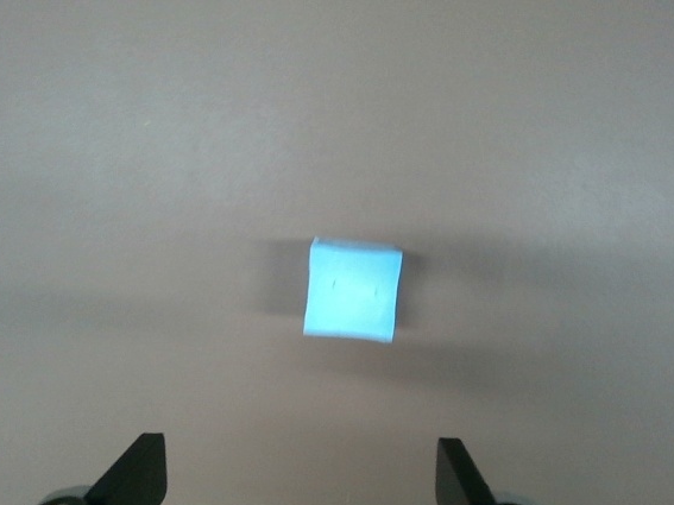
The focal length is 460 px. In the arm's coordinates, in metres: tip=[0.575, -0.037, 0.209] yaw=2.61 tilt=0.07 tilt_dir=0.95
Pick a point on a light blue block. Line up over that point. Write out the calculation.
Light blue block: pixel (352, 291)
Spot straight below the gripper: (319, 328)
Error right in the image ≈ 0.025 m
Error up in the image ≈ 0.038 m
Image right, in the arm's axes = (cos(yaw), sin(yaw)) = (cos(2.61), sin(2.61)) = (-0.862, 0.507)
Image up, in the arm's axes = (-sin(yaw), cos(yaw)) = (-0.507, -0.862)
Move = error right × image right + error up × image up = 0.025 × (-0.862, 0.507) + 0.038 × (-0.507, -0.862) = (-0.041, -0.020) m
Target = tip + move = (0.575, -0.037) + (-0.041, -0.020) = (0.534, -0.057) m
Length of the move = √((-0.041)² + (-0.020)²) = 0.046 m
Lined up before moving (within 0.02 m)? 0.046 ≥ 0.02, so no
